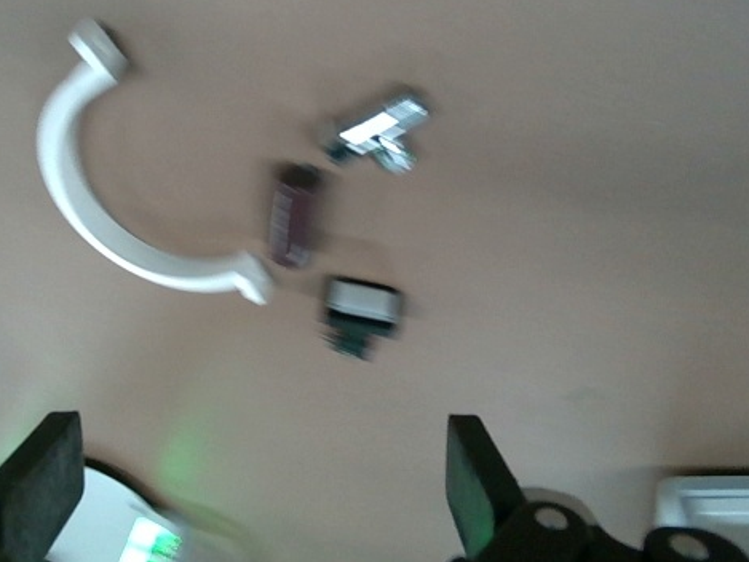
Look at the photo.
How far left or right of the fingertips is the white curved clamp at 90,214? Estimate: 13.2 cm to the left.
After going 30 cm forward, am I still short of the white curved clamp at 90,214? True or false? false
